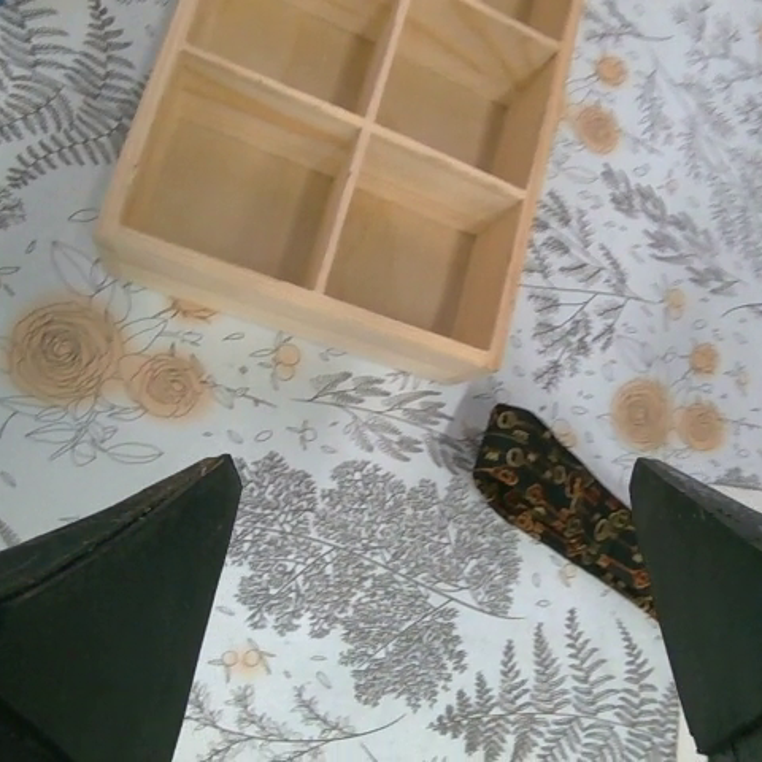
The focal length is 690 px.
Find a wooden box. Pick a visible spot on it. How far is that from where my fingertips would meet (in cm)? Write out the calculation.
Where the fingertips would meet: pixel (428, 474), depth: about 14.9 cm
Wooden box: pixel (399, 207), depth: about 32.8 cm
Forward = object depth - fingertip depth = 32.8 - 14.9 = 17.9 cm
Right of the fingertips: about -1.7 cm
Down from the fingertips: about -10.6 cm
Total distance = sqrt(forward^2 + right^2 + down^2) = sqrt(17.9^2 + (-1.7)^2 + (-10.6)^2) = 20.9 cm
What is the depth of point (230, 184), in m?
0.300
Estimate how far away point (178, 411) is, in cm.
28.6
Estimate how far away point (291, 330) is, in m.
0.295
